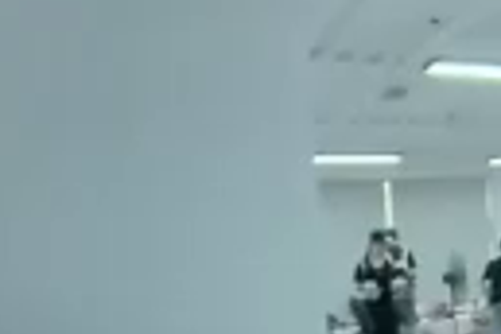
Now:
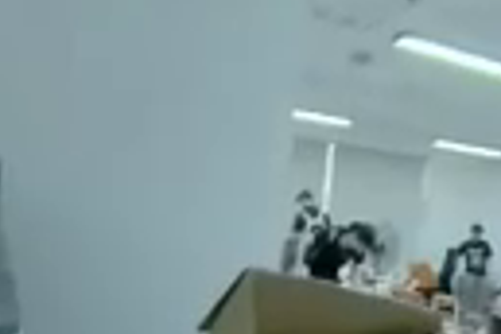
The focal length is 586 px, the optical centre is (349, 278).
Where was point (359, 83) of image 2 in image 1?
[399, 117]
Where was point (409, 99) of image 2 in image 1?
[455, 122]
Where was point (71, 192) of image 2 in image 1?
[81, 316]
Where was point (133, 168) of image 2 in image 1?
[145, 278]
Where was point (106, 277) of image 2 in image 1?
out of view
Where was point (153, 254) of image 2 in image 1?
out of view
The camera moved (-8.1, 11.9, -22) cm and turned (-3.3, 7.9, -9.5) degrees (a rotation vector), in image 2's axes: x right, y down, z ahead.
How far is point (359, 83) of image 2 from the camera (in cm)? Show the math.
Match in image 1: (399, 117)
Lens distortion: too large to triangulate
Depth by eye ≈ 503.1 cm
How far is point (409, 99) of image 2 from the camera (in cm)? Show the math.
Match in image 1: (455, 122)
Lens distortion: too large to triangulate
Depth by eye ≈ 526.7 cm
